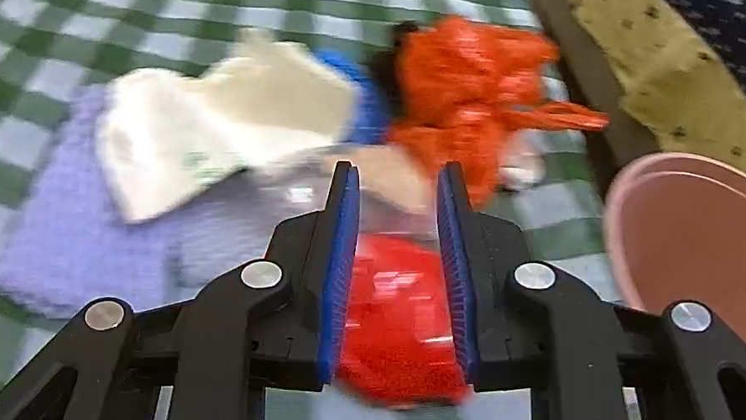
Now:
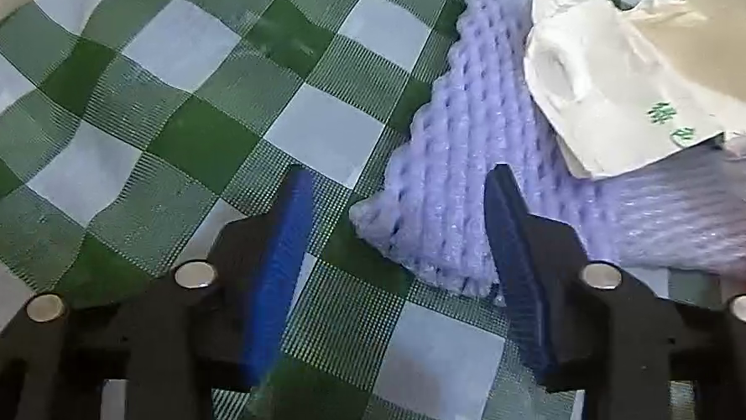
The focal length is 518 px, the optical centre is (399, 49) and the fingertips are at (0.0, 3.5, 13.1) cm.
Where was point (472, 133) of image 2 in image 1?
[58, 205]
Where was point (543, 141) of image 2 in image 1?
[110, 201]
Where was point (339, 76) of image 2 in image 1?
out of view
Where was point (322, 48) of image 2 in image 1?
out of view
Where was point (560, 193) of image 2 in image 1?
[120, 238]
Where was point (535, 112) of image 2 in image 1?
[105, 180]
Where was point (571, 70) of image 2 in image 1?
[130, 143]
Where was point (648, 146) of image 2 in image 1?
[176, 190]
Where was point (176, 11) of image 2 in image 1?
out of view
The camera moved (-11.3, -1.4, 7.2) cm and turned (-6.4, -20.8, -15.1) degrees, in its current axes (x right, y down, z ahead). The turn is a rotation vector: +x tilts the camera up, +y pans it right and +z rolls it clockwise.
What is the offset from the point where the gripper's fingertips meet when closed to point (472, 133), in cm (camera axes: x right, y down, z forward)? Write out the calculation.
Same point in image 1: (58, 205)
Lens distortion: too large to triangulate
Estimated depth ≈ 17.2 cm
Right of the camera = (x - centre x) · depth / focal length = (472 - 399) · 17.2 / 518 = 2.4 cm
Down from the camera = (y - centre y) · depth / focal length = (133 - 49) · 17.2 / 518 = 2.8 cm
Offset = (right, down, depth) - fingertips = (2.4, 2.8, 17.2) - (0.0, 3.5, 13.1) = (2.4, -0.7, 4.1) cm
Between the fingers? no
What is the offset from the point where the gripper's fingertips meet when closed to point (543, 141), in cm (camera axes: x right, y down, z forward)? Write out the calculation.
Same point in image 1: (110, 201)
Lens distortion: too large to triangulate
Estimated depth ≈ 17.6 cm
Right of the camera ≈ 5.1 cm
Down from the camera ≈ 3.3 cm
Offset = (right, down, depth) - fingertips = (5.1, 3.3, 17.6) - (0.0, 3.5, 13.1) = (5.1, -0.2, 4.5) cm
Between the fingers? no
